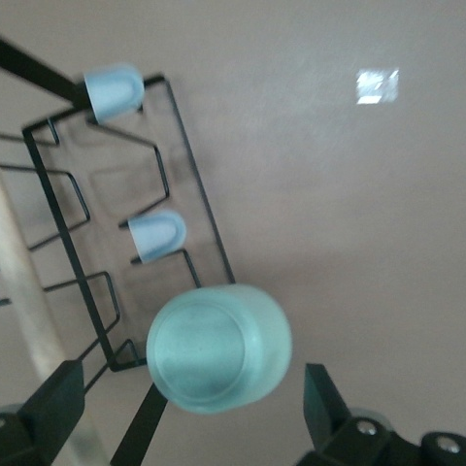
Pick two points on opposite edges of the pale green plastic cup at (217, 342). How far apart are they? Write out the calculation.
Actual span ~ 6.1 cm
Endpoints: (204, 288), (233, 407)
Span in the image = sqrt((233 - 204)**2 + (407 - 288)**2) = 122 px
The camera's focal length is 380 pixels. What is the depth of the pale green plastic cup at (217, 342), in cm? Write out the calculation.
Depth = focal length * actual span / span in the image = 380 * 6.1 / 122 = 19.0 cm
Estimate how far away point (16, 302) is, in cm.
14.4
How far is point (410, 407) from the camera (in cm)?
32.2
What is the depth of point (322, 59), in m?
0.293
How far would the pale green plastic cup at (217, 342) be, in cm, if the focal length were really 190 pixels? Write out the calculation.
Depth = focal length * actual span / span in the image = 190 * 6.1 / 122 = 9.5 cm
